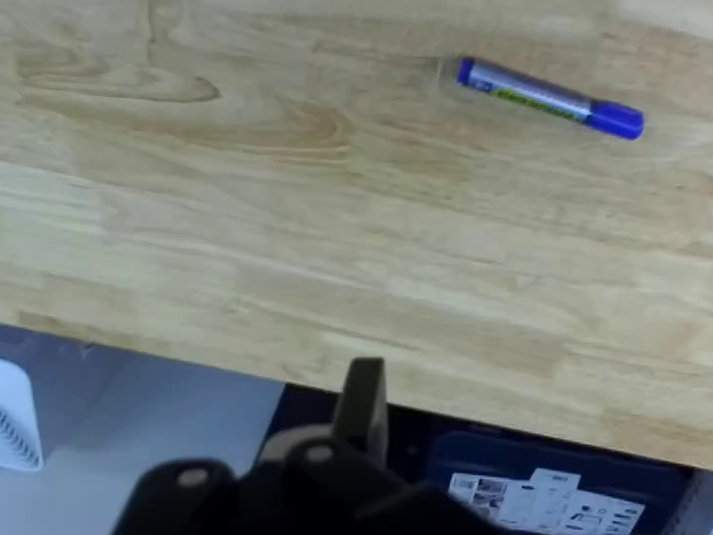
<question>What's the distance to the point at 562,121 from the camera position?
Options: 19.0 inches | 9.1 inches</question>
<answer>19.0 inches</answer>
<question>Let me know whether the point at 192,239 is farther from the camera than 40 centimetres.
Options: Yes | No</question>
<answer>Yes</answer>
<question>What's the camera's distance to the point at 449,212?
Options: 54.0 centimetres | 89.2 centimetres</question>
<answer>54.0 centimetres</answer>
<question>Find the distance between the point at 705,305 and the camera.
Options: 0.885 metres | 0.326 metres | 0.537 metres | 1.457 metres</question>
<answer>0.537 metres</answer>
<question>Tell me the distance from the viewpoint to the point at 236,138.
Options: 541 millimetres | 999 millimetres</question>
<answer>541 millimetres</answer>
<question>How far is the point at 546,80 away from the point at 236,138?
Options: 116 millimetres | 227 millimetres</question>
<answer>227 millimetres</answer>
